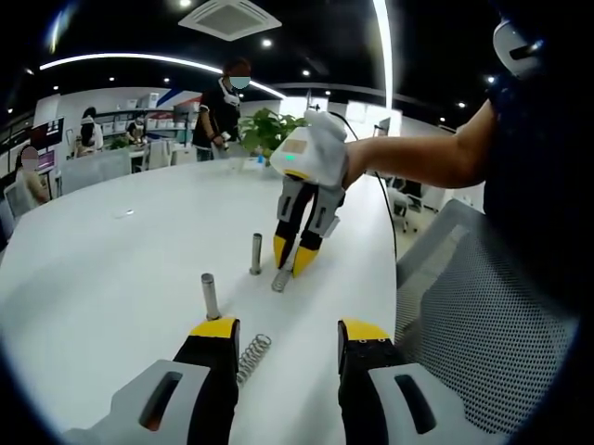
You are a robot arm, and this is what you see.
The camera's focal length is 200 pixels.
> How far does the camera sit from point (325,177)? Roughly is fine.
19 cm
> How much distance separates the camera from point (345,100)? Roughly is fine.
419 cm
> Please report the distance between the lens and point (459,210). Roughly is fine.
23 cm
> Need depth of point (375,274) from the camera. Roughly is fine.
30 cm
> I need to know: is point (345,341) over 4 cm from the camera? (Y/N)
Y
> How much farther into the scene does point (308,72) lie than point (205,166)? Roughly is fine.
253 cm
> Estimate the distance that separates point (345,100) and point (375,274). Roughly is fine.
534 cm
